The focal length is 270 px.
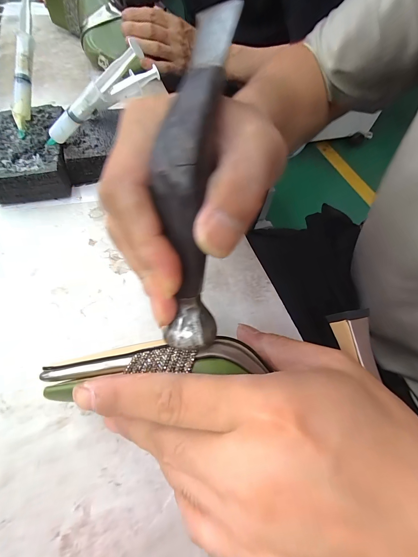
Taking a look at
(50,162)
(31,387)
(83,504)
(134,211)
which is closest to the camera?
(134,211)

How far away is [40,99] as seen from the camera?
0.37 m

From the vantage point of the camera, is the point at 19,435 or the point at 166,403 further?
the point at 19,435

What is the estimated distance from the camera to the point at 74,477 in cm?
17.3

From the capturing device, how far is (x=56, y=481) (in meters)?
0.17

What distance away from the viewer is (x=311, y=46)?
0.929ft

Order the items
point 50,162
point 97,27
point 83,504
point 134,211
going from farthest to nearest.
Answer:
point 97,27
point 50,162
point 83,504
point 134,211

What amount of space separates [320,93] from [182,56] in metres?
0.28

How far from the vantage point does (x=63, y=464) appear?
0.18 meters

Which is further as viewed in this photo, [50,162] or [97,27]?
[97,27]

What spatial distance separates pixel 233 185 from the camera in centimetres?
10.2

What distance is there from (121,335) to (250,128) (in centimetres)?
18.0

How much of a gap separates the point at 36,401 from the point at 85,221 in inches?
6.66

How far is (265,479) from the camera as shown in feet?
0.33

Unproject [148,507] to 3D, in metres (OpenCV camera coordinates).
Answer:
(-0.039, 0.143, 0.172)

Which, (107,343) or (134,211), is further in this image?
(107,343)

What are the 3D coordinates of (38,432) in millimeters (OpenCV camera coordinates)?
(-118, 105, 182)

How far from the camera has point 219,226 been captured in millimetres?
103

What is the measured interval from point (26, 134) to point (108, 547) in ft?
1.23

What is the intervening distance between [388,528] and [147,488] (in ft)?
0.45

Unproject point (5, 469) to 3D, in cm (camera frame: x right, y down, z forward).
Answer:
(-13.1, 12.2, 17.0)

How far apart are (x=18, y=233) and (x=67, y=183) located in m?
0.07

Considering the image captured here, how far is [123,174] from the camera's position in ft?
0.34
